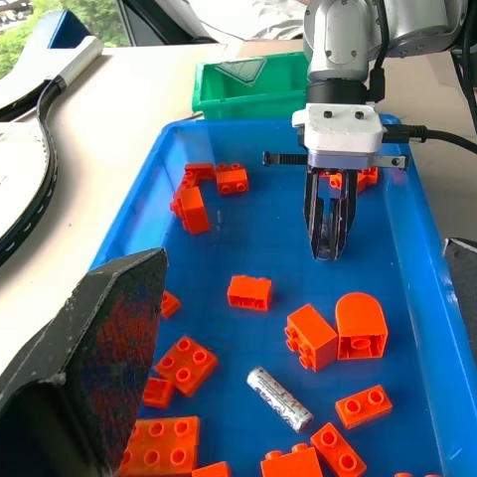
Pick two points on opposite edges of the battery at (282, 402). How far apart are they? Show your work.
True span: about 4.4 cm
Endpoints: (251, 371), (306, 425)
Apparent span = sqrt((306 - 251)^2 + (425 - 371)^2) = 77 px
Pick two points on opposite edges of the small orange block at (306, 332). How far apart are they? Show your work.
True span: about 3.9 cm
Endpoints: (291, 314), (330, 362)
Apparent span = sqrt((330 - 291)^2 + (362 - 314)^2) = 62 px
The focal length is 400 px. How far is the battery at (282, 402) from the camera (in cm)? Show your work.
Distance from the camera = focal length * true span / apparent span = 400 * 4.4 / 77 = 22.9 cm
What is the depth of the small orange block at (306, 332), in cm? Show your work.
Distance from the camera = focal length * true span / apparent span = 400 * 3.9 / 62 = 25.2 cm
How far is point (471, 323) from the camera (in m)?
0.088
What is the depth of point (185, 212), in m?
0.329
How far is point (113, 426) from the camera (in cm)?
6.8
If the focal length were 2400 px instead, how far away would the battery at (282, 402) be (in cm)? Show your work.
Distance from the camera = focal length * true span / apparent span = 2400 * 4.4 / 77 = 137.1 cm
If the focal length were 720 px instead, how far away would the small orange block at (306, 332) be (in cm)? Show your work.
Distance from the camera = focal length * true span / apparent span = 720 * 3.9 / 62 = 45.3 cm
